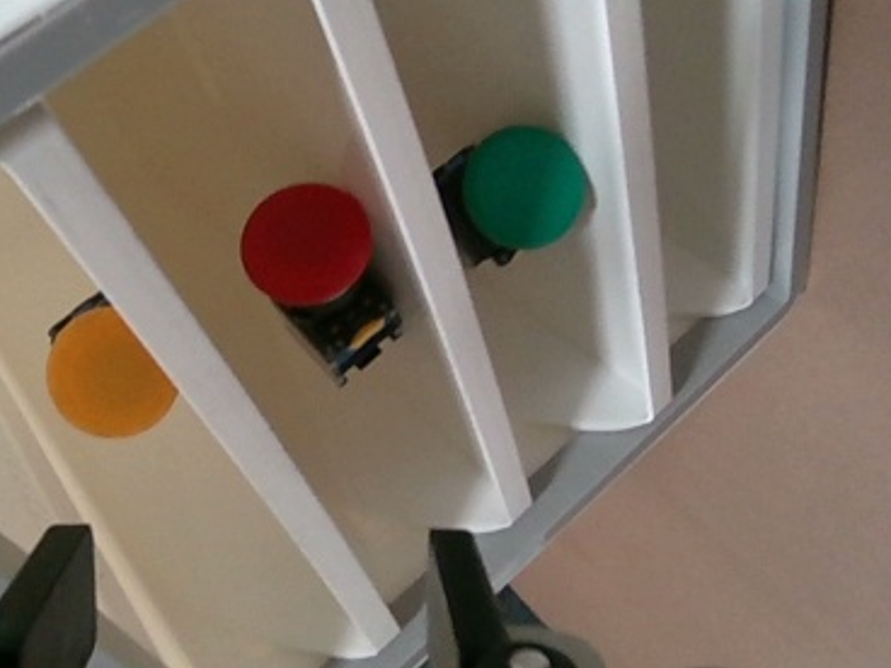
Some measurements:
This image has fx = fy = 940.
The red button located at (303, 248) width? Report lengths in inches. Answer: I'd say 1.5 inches.
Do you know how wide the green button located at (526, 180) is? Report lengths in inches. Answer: 1.5 inches or so.
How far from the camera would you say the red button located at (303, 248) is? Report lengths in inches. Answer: Maybe 10.8 inches.
